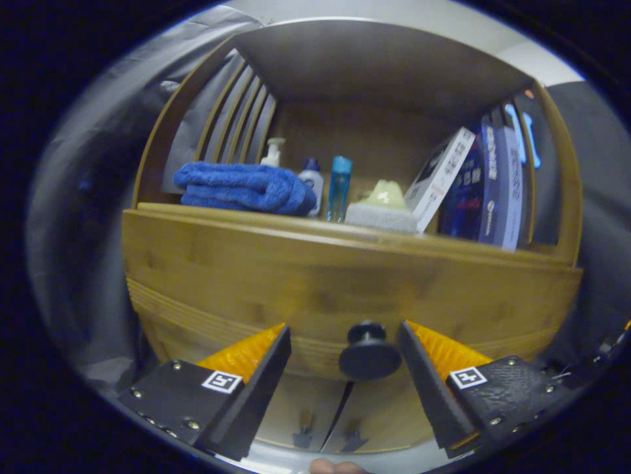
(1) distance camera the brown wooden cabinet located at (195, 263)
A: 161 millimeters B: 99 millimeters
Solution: A
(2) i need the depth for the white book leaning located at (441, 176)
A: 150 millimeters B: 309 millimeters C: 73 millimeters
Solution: B
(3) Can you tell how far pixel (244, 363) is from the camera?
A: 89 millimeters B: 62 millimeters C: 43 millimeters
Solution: A
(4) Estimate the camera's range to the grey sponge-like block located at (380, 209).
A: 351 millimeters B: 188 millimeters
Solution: B
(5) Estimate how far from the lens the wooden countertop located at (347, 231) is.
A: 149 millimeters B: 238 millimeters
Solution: A
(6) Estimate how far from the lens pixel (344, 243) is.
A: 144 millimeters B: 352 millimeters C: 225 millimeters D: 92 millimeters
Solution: A
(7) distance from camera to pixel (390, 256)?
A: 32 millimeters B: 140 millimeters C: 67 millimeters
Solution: B
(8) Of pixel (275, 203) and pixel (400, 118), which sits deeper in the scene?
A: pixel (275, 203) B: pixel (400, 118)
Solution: B
